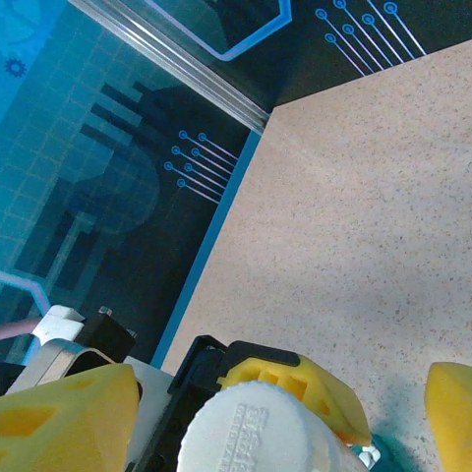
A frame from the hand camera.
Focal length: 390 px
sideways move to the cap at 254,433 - 0.7 centimeters to the left
